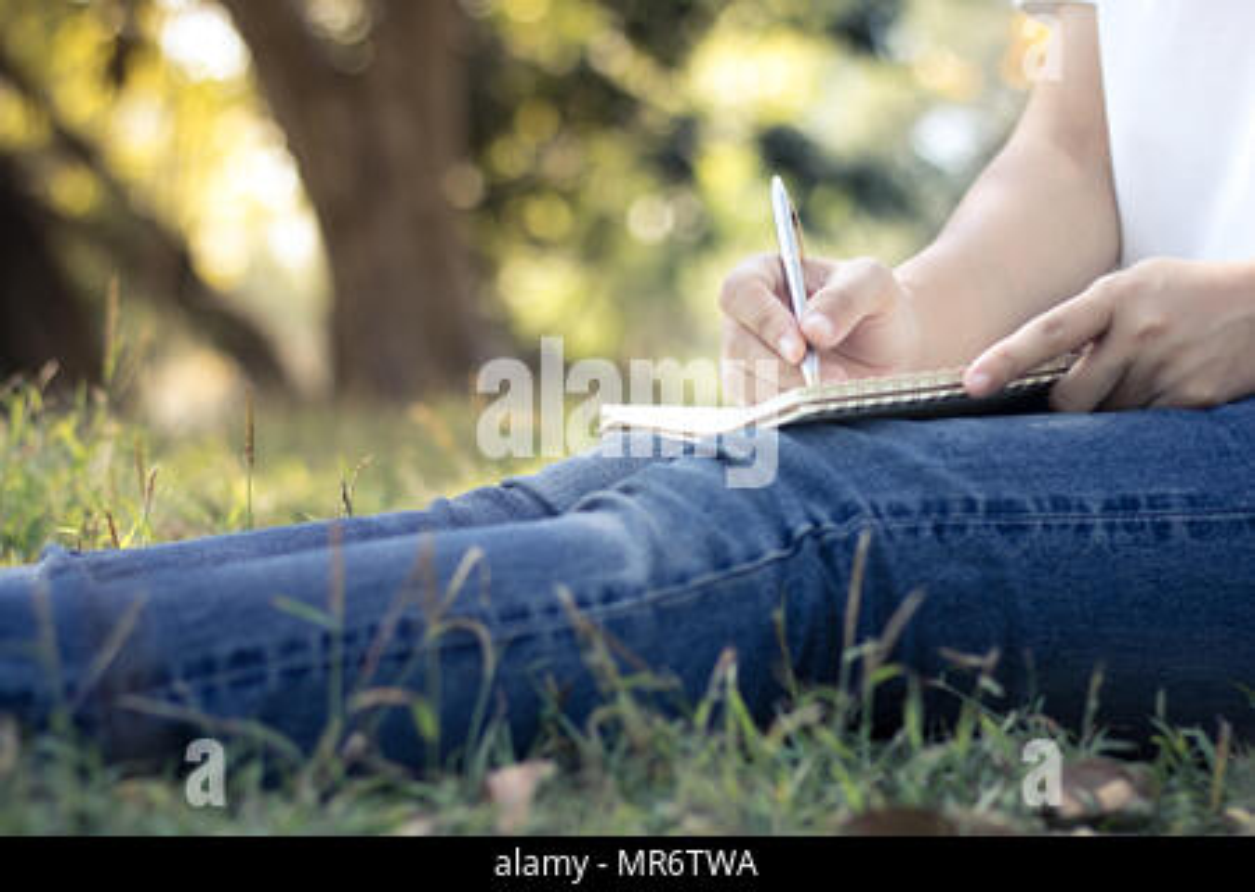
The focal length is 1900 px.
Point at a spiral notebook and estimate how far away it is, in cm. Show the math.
Position in the image: (840, 405)
Endpoints: (601, 427), (1075, 360)
Apparent span = √((1075 − 601)² + (427 − 360)²) = 479 px
Physical span ≈ 25.4 cm
Depth = focal length × physical span ÷ apparent span = 1900 × 25.4 ÷ 479 = 100.8 cm
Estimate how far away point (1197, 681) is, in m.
0.961
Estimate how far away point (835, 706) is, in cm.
94.8
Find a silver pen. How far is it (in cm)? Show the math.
Position in the image: (793, 266)
Endpoints: (776, 177), (812, 386)
Apparent span = √((812 − 776)² + (386 − 177)²) = 212 px
Physical span ≈ 12.6 cm
Depth = focal length × physical span ÷ apparent span = 1900 × 12.6 ÷ 212 = 112.9 cm
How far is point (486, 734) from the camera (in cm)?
87.7
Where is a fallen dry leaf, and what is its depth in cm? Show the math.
Position in the image: (1103, 793)
Endpoints: (1061, 793), (1153, 790)
Apparent span = √((1153 − 1061)² + (793 − 790)²) = 92 px
Physical span ≈ 4.3 cm
Depth = focal length × physical span ÷ apparent span = 1900 × 4.3 ÷ 92 = 88.8 cm
